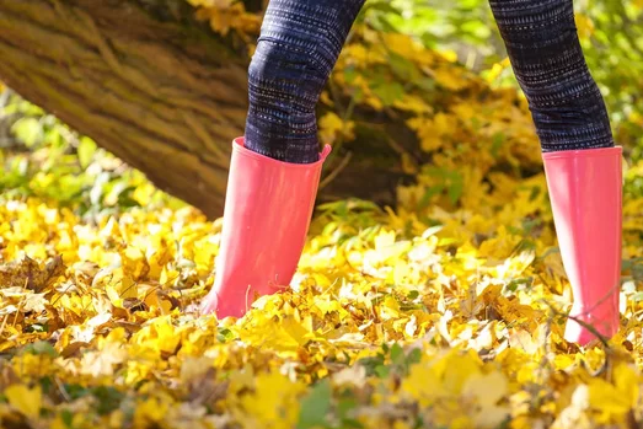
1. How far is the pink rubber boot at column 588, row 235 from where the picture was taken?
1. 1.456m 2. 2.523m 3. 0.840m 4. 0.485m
2
